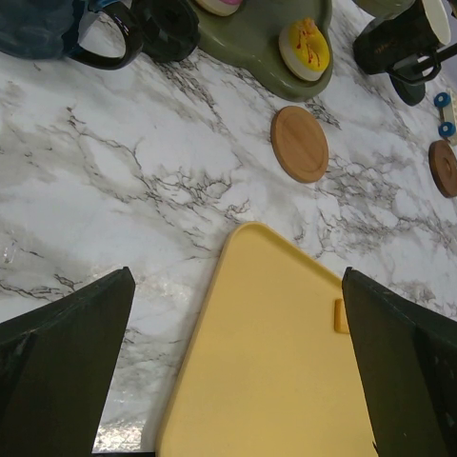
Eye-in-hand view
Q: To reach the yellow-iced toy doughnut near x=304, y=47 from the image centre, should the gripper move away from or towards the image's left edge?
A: Away from.
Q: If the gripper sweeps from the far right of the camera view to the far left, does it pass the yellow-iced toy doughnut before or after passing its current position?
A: Before.
